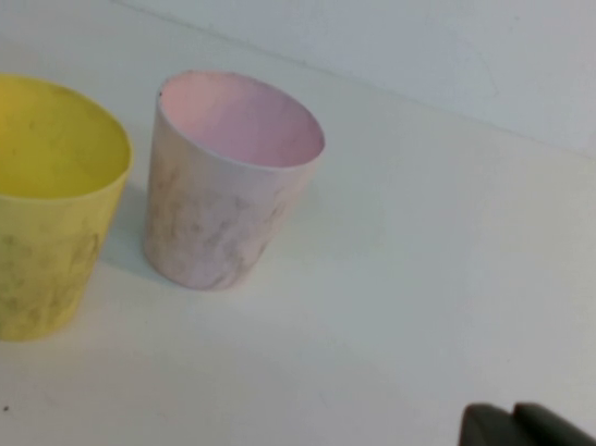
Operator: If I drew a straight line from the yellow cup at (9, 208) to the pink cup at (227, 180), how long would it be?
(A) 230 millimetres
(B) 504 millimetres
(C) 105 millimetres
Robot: C
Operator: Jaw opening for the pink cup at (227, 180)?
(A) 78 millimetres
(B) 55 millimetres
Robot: A
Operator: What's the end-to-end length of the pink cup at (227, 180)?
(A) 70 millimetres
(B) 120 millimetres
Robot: B
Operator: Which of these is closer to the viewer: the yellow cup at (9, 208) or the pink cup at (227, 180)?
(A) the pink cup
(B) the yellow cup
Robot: B
